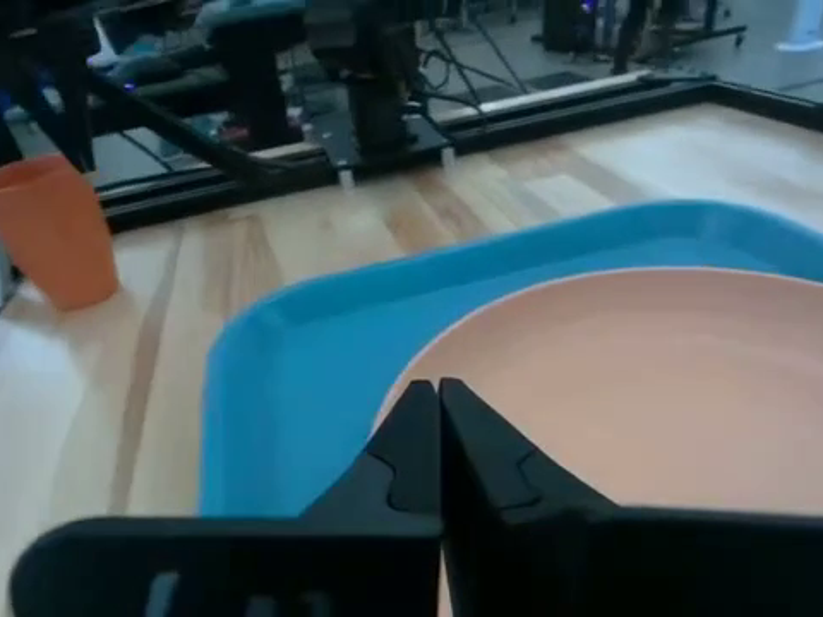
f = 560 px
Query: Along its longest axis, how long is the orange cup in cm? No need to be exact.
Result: 12 centimetres
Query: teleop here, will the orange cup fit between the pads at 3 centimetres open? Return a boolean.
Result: False
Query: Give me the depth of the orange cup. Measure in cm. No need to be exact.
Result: 38 centimetres
